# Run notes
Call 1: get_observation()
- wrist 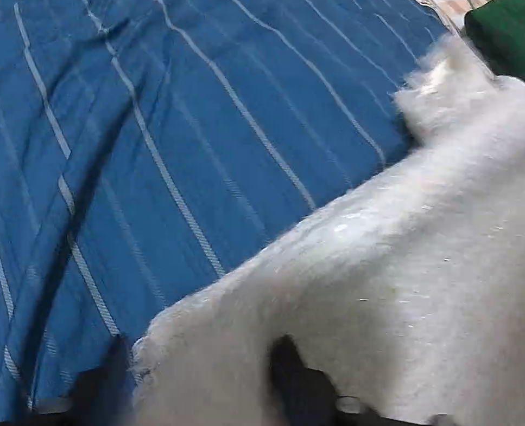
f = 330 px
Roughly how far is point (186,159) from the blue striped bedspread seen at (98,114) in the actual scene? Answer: 6.6 centimetres
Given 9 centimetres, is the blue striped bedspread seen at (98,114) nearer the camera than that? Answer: No
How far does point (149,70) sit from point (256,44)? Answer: 8.2 centimetres
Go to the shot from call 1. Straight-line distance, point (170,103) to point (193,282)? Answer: 11.2 centimetres
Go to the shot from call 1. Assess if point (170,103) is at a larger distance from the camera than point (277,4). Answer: No
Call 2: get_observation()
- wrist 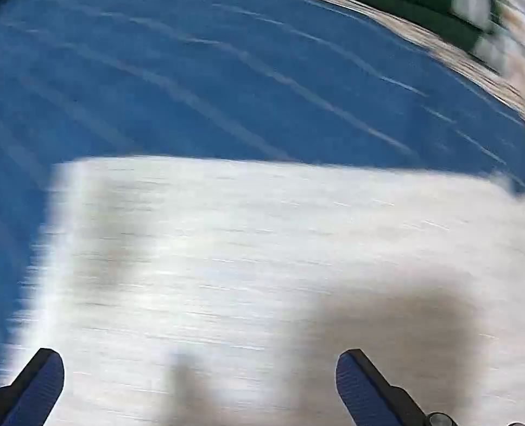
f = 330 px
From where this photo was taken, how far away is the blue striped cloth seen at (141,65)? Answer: 27.4 centimetres
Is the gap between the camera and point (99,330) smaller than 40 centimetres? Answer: Yes
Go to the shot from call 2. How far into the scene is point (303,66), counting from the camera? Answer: 26.1 centimetres
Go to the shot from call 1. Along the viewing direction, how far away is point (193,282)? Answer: 16.4 centimetres
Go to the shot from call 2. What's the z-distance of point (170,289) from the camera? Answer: 20.2 centimetres
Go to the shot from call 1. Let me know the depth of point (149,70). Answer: 20.1 centimetres
